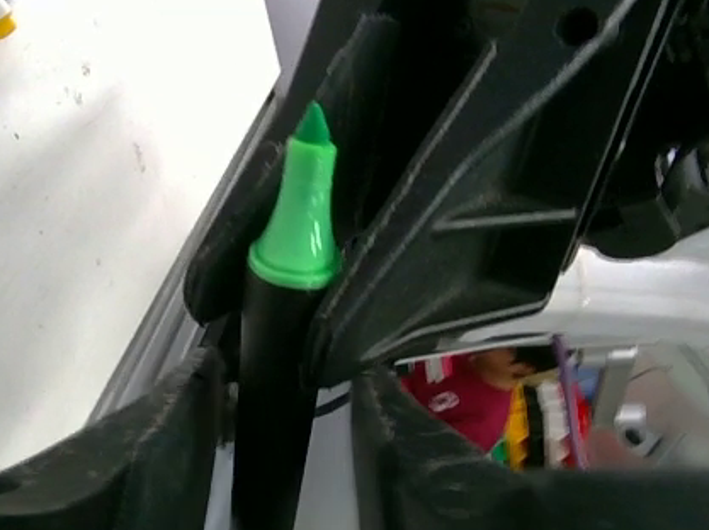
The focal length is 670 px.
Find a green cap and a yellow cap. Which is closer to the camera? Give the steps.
Green cap: pixel (294, 253), depth ≈ 10.7 cm
Yellow cap: pixel (4, 28), depth ≈ 21.9 cm
Comparison: 10.7 < 21.9
Answer: green cap
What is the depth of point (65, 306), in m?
0.25
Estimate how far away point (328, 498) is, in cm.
61.5
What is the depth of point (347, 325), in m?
0.11
